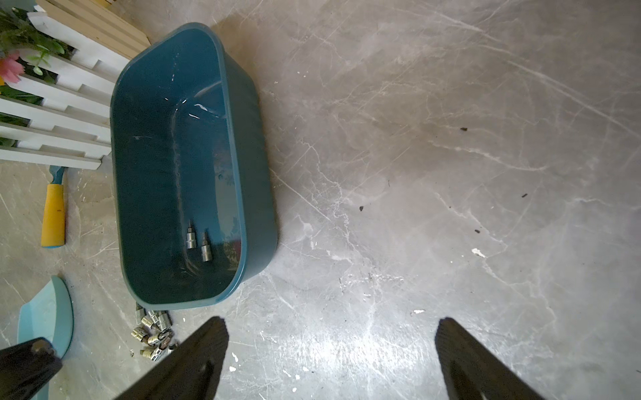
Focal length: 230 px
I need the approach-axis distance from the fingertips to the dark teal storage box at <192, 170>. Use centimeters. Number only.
21.5
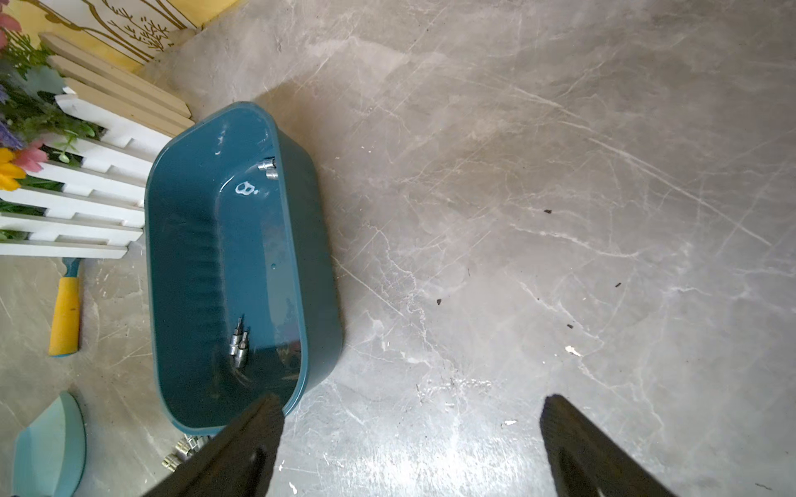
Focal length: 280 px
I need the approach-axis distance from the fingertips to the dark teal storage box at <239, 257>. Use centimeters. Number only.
20.8
